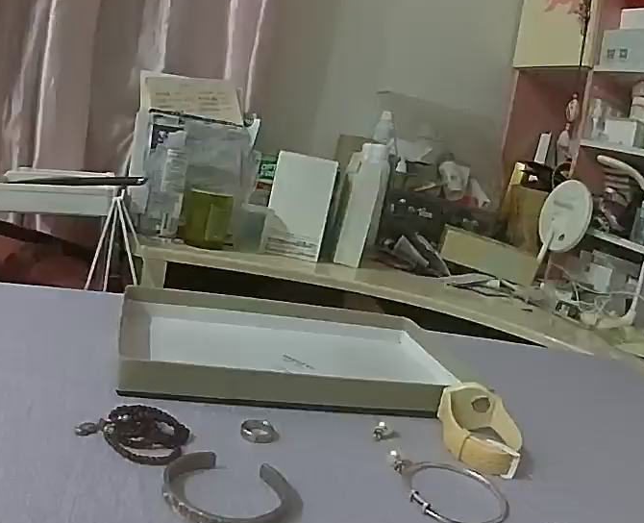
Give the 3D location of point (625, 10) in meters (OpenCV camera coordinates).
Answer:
(0.744, -0.654, 1.235)

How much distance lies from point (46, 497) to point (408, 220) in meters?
1.143

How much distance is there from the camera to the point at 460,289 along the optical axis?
3.804 ft

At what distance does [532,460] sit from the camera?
41.3cm

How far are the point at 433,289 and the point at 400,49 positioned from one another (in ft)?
2.168

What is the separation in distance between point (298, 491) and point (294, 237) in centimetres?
78.4

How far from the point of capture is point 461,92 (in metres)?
1.482

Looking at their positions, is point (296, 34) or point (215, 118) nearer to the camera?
point (215, 118)

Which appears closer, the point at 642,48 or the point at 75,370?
the point at 75,370

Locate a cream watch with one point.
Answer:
(479,434)

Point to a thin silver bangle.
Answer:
[455,496]

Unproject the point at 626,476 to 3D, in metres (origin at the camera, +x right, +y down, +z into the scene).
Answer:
(0.251, 0.162, 0.412)

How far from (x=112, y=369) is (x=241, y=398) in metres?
0.103

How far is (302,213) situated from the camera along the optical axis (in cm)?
106.8

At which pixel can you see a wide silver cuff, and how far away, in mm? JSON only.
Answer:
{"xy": [229, 496], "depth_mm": 290}

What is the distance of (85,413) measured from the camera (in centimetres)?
34.2

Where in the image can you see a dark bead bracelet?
[143,428]

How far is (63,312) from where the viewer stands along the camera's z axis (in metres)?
0.518

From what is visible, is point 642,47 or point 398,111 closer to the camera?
point 642,47

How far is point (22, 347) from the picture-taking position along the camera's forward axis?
16.61 inches

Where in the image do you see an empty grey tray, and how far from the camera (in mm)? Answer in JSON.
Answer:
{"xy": [276, 394], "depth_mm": 407}

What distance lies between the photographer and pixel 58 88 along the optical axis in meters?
1.088
